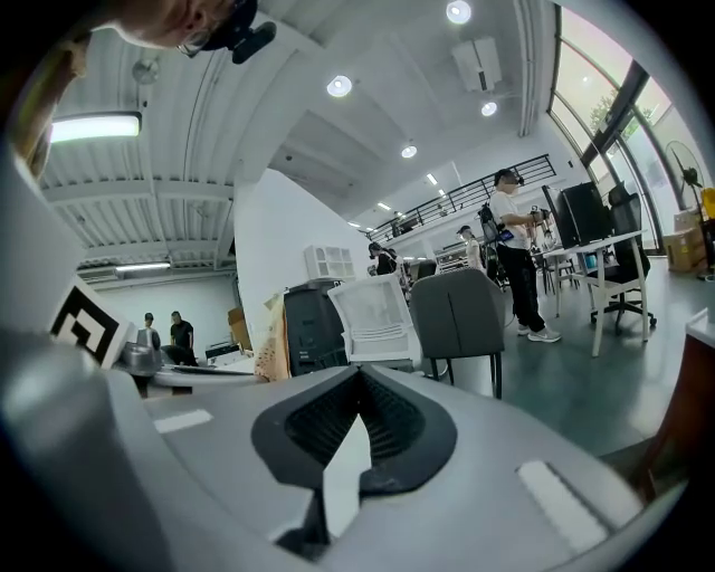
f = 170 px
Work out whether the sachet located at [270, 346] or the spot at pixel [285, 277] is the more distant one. The spot at pixel [285, 277].
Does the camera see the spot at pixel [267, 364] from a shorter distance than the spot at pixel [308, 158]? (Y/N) Y.
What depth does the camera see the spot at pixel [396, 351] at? 88.6 centimetres.
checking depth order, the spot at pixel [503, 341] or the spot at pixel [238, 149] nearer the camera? The spot at pixel [503, 341].
